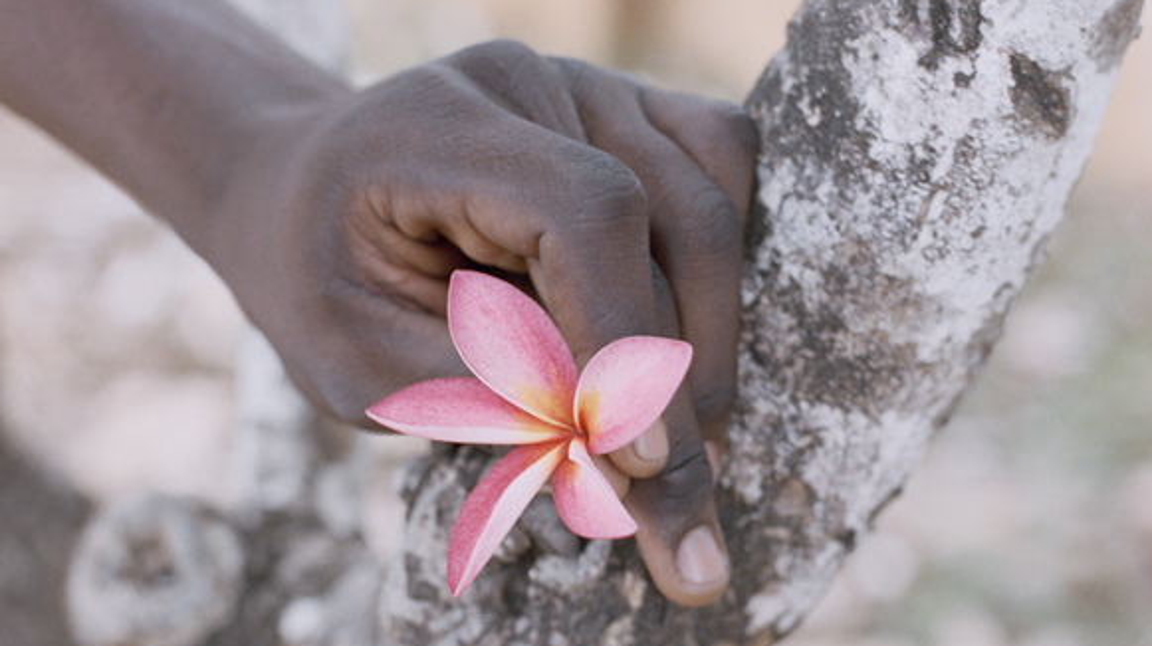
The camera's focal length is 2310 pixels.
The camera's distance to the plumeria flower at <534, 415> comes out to 52.3 cm.
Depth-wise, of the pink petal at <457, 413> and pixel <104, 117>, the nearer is the pink petal at <457, 413>.
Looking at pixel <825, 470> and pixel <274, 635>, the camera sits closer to pixel <825, 470>.
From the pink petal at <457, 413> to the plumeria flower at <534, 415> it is 1.8 cm.
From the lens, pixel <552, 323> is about 52.4 cm away.
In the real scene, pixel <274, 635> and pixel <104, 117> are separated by 19.6 cm, point to point.
